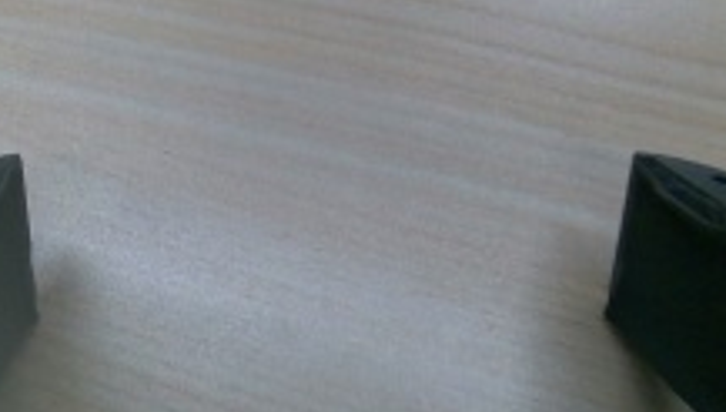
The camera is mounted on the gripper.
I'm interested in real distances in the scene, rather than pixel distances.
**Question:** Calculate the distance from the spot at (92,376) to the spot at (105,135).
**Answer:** 3.7 cm

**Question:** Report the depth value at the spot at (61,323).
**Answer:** 9.8 cm

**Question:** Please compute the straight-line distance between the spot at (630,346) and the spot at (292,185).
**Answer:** 5.2 cm

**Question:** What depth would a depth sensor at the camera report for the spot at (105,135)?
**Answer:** 11.1 cm

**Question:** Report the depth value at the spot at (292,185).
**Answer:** 11.2 cm

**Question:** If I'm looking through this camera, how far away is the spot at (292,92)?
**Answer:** 11.8 cm

